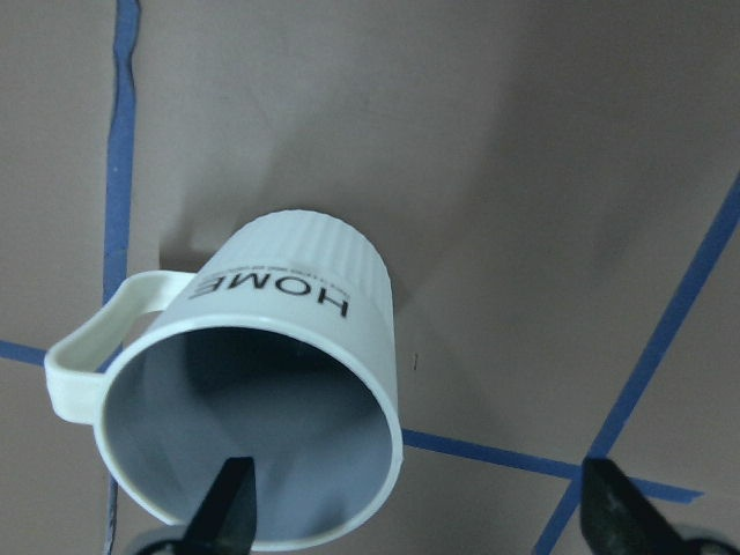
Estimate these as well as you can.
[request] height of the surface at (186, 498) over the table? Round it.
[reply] It's 9 centimeters up.
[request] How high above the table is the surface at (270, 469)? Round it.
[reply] Its height is 7 centimeters.
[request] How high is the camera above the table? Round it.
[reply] The camera is at 21 centimeters.
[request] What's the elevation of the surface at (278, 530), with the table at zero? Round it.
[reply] It's 10 centimeters up.
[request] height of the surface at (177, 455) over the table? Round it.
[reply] Its height is 8 centimeters.
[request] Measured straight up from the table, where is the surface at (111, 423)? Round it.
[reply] It's 10 centimeters up.
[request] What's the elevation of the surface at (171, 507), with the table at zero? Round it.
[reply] Its height is 10 centimeters.
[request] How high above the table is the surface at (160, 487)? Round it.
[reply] Its height is 9 centimeters.
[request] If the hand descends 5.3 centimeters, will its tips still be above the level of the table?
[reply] Yes
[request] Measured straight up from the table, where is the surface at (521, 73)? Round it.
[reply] It's 0 centimeters up.
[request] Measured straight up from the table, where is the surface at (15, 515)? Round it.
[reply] Its height is 0 centimeters.
